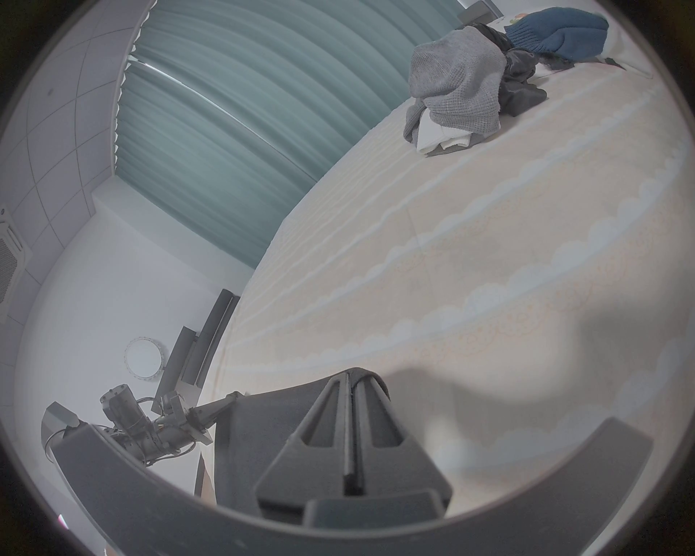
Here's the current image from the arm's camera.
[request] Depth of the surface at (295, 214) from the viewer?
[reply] roughly 1.019 m
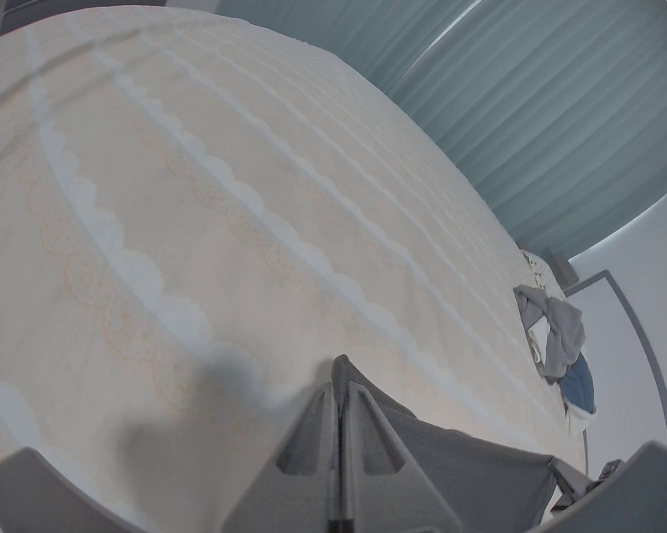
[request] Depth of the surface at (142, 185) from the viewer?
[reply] roughly 0.094 m
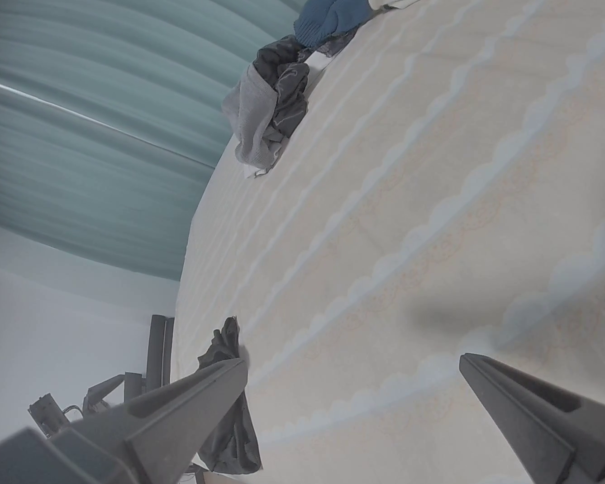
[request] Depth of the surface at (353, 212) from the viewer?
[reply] roughly 0.202 m
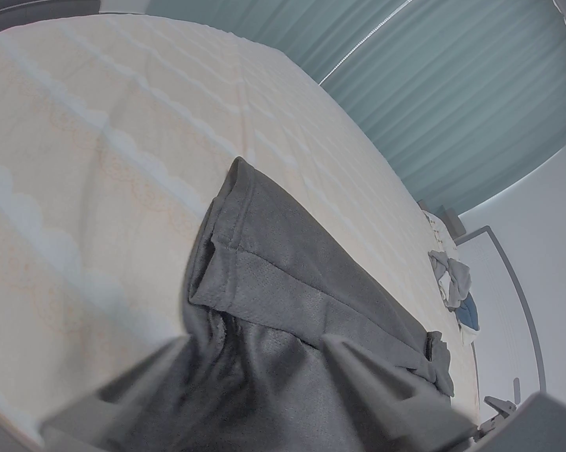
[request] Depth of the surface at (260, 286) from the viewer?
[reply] roughly 0.110 m
